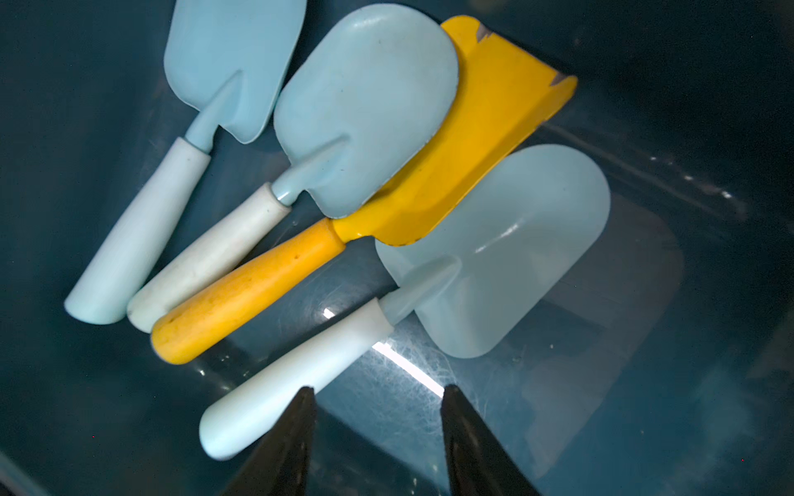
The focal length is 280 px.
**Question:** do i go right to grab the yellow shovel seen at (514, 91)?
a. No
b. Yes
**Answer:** b

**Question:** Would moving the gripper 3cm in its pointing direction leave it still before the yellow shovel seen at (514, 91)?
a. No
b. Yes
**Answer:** b

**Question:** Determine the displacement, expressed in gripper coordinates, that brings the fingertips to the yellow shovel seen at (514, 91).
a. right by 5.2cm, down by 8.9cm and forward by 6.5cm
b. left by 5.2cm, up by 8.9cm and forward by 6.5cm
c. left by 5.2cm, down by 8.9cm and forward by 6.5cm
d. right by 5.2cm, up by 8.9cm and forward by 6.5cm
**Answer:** d

